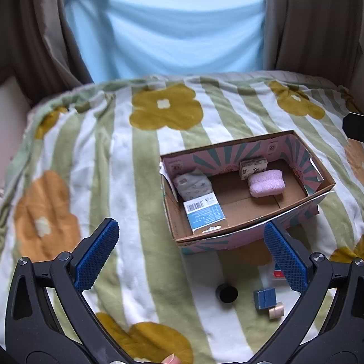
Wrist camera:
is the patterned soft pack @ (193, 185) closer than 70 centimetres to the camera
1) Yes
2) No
1
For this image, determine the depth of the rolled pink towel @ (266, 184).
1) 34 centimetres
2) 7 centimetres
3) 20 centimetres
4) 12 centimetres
1
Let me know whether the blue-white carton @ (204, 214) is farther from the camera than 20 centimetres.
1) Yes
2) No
1
